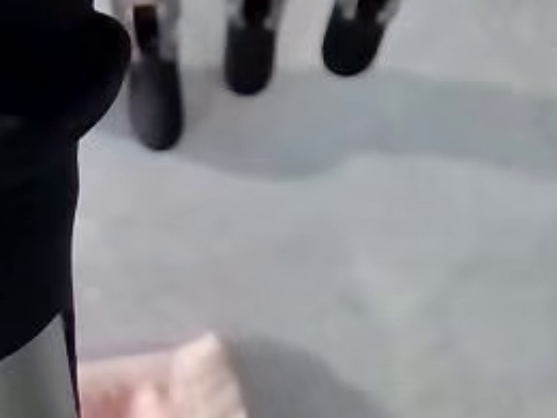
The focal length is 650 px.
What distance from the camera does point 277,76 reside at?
0.18 metres

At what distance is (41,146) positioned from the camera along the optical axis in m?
0.06

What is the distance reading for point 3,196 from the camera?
0.179ft

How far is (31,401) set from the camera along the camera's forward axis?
66mm
